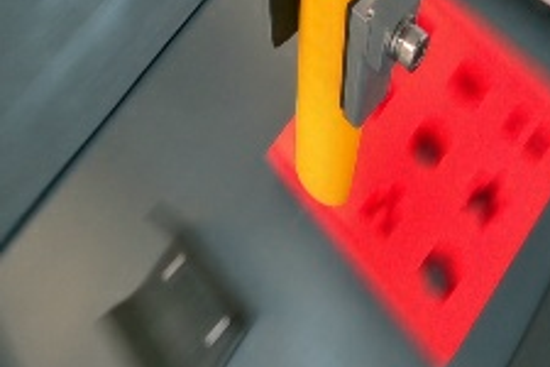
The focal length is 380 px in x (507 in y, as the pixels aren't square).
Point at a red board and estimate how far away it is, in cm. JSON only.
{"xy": [463, 155], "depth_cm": 38.1}
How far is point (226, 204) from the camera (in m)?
0.454
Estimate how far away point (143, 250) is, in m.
0.452
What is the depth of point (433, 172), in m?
0.380
